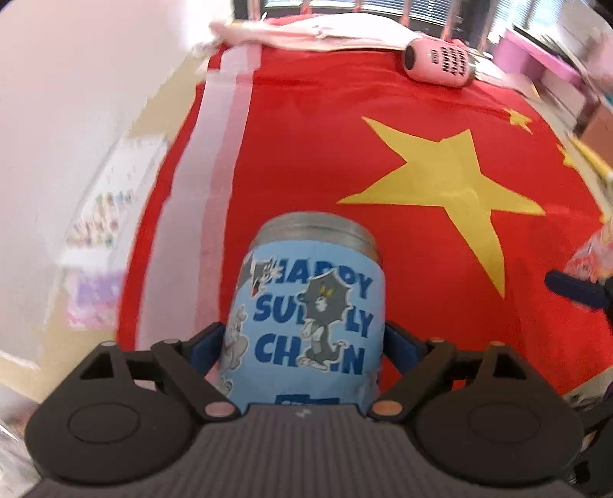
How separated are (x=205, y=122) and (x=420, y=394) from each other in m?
0.354

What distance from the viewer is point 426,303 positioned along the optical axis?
0.200 meters

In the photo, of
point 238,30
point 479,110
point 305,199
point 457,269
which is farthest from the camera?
point 238,30

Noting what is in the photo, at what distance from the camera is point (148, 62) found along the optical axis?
0.333 meters

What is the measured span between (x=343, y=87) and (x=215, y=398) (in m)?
0.411

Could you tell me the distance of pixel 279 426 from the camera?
2.06 inches

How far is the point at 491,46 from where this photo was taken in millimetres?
558

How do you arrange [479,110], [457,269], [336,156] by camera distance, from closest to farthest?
[457,269] → [336,156] → [479,110]

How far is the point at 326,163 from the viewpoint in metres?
0.273

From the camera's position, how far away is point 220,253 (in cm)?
21.8

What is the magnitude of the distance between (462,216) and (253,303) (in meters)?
0.227

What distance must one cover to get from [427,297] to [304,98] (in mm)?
292

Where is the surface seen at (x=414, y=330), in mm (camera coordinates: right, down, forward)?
(77, 53, 189)

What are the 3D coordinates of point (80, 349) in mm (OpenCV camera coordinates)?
(-188, 78, 171)

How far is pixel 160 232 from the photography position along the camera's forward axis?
22.6cm

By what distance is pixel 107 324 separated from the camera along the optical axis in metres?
0.184

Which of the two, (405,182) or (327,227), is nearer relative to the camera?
(327,227)

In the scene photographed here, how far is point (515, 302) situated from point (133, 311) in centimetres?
31.7

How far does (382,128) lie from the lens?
310 millimetres

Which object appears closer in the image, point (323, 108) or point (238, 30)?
point (323, 108)

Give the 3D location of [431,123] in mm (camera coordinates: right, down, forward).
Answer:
(167, -177, 326)

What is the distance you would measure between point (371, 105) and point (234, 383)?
1.197 feet

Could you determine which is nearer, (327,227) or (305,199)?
(327,227)
